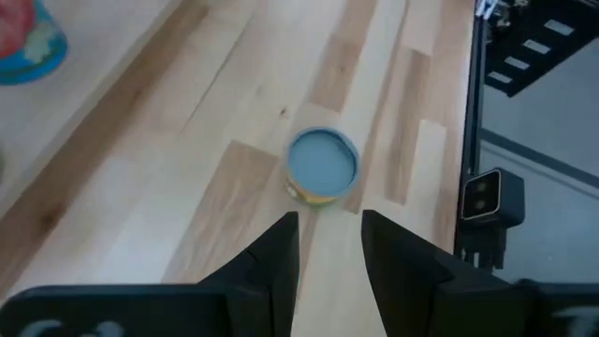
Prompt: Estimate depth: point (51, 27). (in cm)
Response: 21 centimetres

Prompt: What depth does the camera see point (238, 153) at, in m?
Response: 0.28 metres

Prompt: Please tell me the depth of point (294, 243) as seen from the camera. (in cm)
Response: 8 centimetres

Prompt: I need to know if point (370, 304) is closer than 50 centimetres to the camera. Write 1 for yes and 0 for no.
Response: 1

